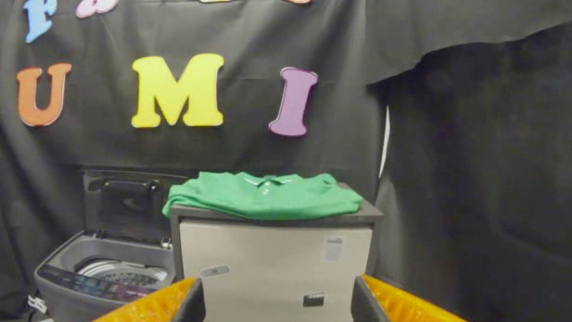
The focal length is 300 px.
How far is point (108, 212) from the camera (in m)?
0.78
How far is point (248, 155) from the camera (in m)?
1.14
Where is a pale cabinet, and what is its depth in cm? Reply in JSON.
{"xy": [275, 311], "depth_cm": 54.2}
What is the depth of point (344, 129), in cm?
112.1
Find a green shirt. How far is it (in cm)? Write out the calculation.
Pixel: (264, 194)
Endpoints: (168, 195), (364, 198)
Apparent size = sqrt((364 - 168)**2 + (198 - 195)**2) = 196 px
True size ~ 37.5 cm
Distance = focal length * true size / apparent size = 300 * 37.5 / 196 = 57.4 cm
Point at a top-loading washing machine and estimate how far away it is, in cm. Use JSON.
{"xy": [103, 282], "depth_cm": 57.6}
